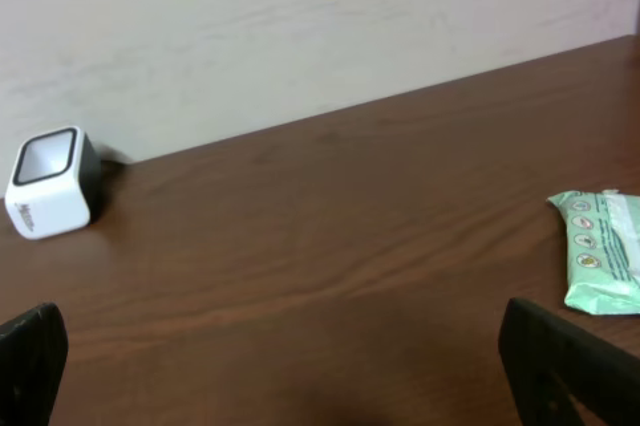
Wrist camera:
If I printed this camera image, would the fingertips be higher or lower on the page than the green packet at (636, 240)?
lower
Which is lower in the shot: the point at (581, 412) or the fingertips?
the point at (581, 412)
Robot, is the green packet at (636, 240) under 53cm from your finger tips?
yes
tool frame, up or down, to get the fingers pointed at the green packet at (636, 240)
down
